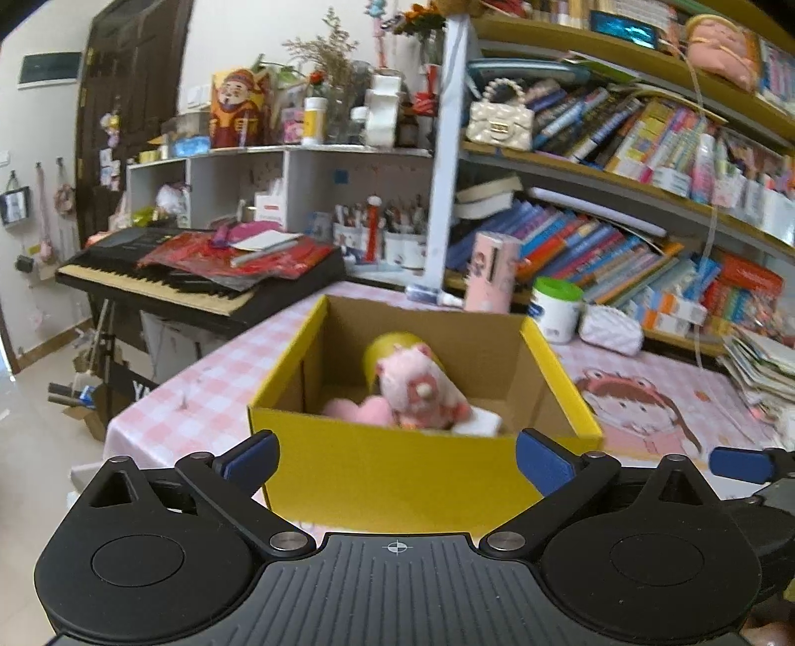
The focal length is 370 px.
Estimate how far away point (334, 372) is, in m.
0.456
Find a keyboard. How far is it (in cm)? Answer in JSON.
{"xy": [103, 270], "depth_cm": 78.2}
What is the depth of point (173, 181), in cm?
117.0
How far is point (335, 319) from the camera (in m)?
0.426
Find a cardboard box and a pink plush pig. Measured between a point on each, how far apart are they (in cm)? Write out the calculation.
Cardboard box: at (349, 476), depth ~ 24.5 cm
Pink plush pig: at (421, 395), depth ~ 32.3 cm
Gap in the image plane ~ 7.1 cm
Depth gap = 32.3 - 24.5 = 7.8 cm
Total distance = sqrt(gap in the image plane**2 + depth gap**2) = sqrt(7.1**2 + 7.8**2) = 10.5 cm
